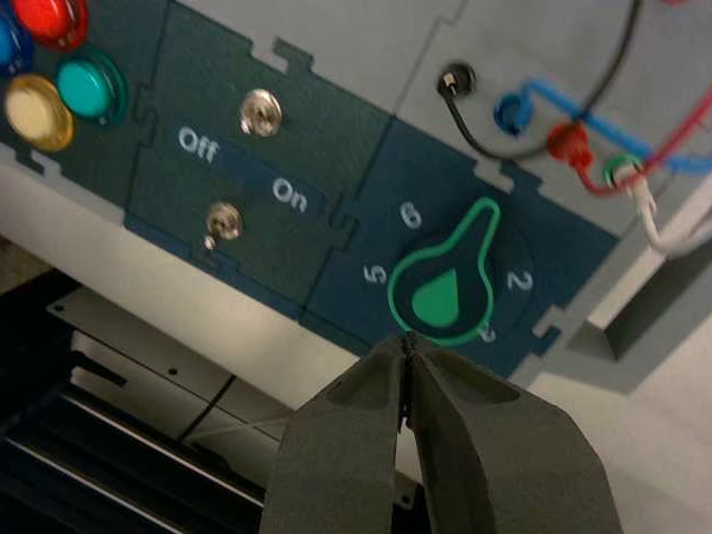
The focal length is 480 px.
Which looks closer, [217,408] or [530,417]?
[530,417]

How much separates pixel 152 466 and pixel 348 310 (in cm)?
29.3

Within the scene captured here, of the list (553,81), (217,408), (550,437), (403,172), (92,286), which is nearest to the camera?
(550,437)

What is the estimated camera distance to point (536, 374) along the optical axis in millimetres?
209

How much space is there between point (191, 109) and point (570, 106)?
0.495 feet

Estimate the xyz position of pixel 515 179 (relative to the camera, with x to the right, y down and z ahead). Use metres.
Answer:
(0.061, -0.034, 0.178)

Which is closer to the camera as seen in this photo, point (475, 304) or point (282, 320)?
point (475, 304)

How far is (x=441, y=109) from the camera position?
0.577 feet

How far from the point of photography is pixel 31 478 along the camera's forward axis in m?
0.364

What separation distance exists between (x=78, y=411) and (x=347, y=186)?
1.200 feet

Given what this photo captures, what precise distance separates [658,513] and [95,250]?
44.3 cm

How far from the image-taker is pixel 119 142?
21.9 cm

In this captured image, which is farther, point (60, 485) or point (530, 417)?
point (60, 485)

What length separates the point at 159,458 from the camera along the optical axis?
41.7cm

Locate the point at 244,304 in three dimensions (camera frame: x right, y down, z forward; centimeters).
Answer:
(-7.9, 2.7, 34.3)

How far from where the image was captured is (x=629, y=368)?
0.641 ft

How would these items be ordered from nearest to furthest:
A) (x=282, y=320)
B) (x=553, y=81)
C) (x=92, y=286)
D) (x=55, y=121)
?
(x=553, y=81), (x=55, y=121), (x=282, y=320), (x=92, y=286)

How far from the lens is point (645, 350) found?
19.0 centimetres

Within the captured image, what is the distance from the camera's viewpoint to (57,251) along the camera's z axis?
373 mm

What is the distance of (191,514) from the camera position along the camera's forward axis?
0.390 metres

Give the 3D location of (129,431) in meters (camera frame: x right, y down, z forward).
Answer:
(-0.198, 0.144, 0.422)

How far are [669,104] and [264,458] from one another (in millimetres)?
502
